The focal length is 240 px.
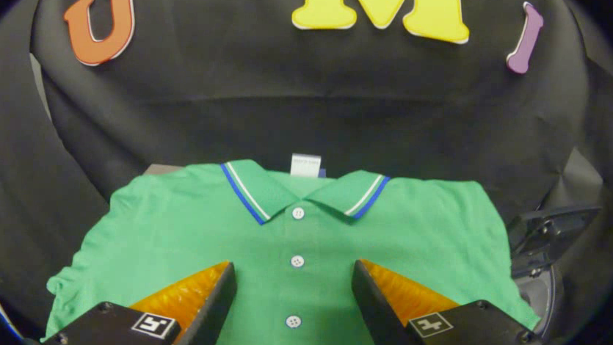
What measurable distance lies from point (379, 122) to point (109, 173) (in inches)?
35.02

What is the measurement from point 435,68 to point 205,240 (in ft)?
1.749

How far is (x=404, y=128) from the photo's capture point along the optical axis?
0.533m

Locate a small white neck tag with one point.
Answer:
(306,165)

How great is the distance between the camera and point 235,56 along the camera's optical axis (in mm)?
389

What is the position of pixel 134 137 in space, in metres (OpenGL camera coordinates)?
(-0.476, 0.113, -0.523)

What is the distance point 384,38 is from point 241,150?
0.442 m

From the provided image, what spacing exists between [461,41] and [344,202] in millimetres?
475

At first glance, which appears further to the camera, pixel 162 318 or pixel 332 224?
pixel 332 224

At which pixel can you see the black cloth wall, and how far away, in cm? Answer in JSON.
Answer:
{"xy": [276, 82], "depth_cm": 44.0}

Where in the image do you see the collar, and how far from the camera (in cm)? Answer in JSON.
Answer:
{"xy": [302, 194], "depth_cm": 20.1}

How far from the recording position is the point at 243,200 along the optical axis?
0.191m

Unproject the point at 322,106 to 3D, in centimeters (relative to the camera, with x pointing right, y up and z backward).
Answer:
(3.5, 16.0, -48.6)

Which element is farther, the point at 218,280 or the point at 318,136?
the point at 318,136

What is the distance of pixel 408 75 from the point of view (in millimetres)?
423

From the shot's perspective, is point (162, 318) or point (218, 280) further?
point (218, 280)

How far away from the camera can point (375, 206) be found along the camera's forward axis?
0.616 feet

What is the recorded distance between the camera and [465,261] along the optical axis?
0.140 m

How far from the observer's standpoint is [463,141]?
56.7cm

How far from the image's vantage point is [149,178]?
0.215 metres

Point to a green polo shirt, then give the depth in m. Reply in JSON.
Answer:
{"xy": [291, 252], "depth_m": 0.157}
